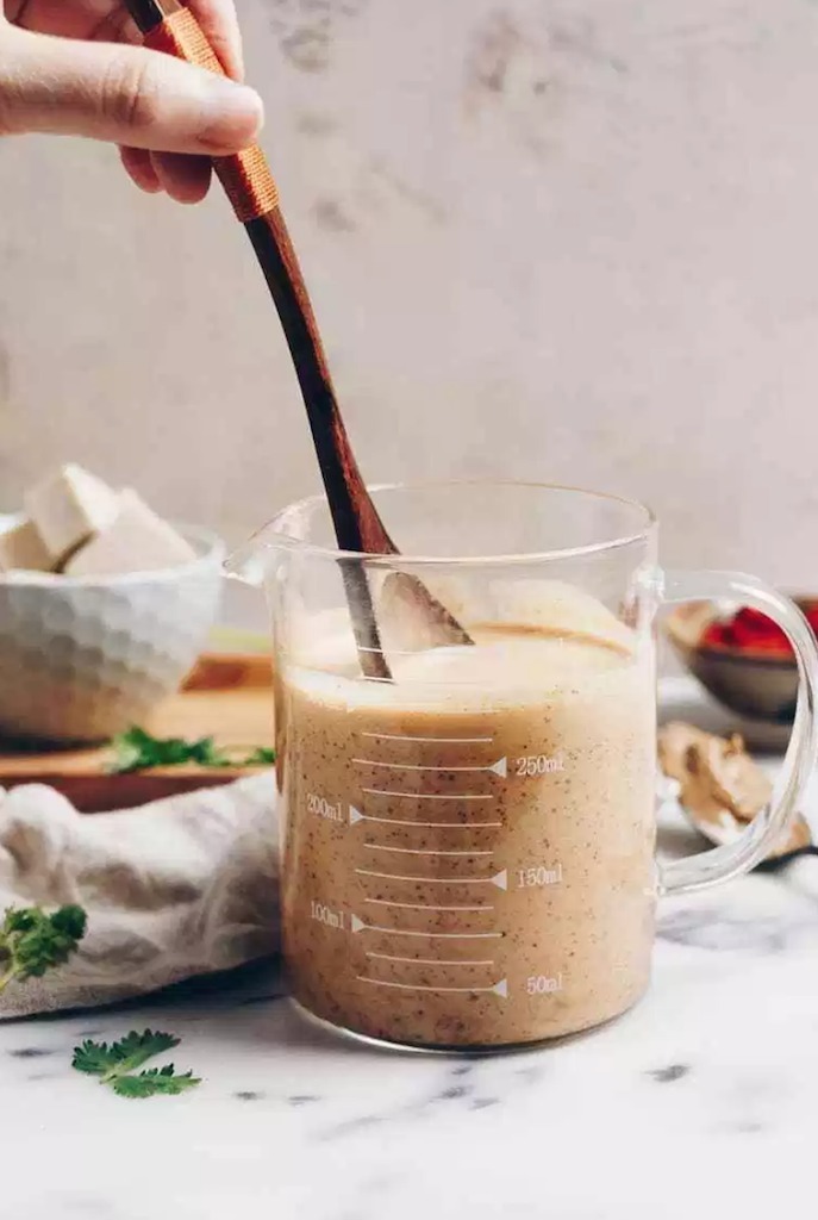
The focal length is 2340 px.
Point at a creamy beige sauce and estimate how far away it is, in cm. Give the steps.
Location: (470, 834)
Endpoints: (419, 1044), (518, 629)
Apparent size = √((518 - 419)² + (1044 - 629)²) = 427 px
Physical size ≈ 8.8 cm
Depth = focal length × physical size / apparent size = 2340 × 8.8 / 427 = 48.2 cm
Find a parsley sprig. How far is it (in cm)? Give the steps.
Location: (176, 753)
Endpoints: (112, 749), (274, 755)
Apparent size = √((274 - 112)² + (755 - 749)²) = 162 px
Physical size ≈ 4.2 cm
Depth = focal length × physical size / apparent size = 2340 × 4.2 / 162 = 60.7 cm
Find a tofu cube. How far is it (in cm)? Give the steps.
Location: (131, 543)
Endpoints: (66, 564), (180, 534)
Apparent size = √((180 - 66)² + (564 - 534)²) = 118 px
Physical size ≈ 3.2 cm
Depth = focal length × physical size / apparent size = 2340 × 3.2 / 118 = 63.5 cm
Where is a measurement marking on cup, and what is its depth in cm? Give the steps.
Location: (443, 881)
Endpoints: (355, 870), (507, 882)
Apparent size = √((507 - 355)² + (882 - 870)²) = 152 px
Physical size ≈ 3.1 cm
Depth = focal length × physical size / apparent size = 2340 × 3.1 / 152 = 47.7 cm
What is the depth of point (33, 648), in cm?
62.4
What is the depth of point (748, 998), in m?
0.516
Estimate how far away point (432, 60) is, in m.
0.711
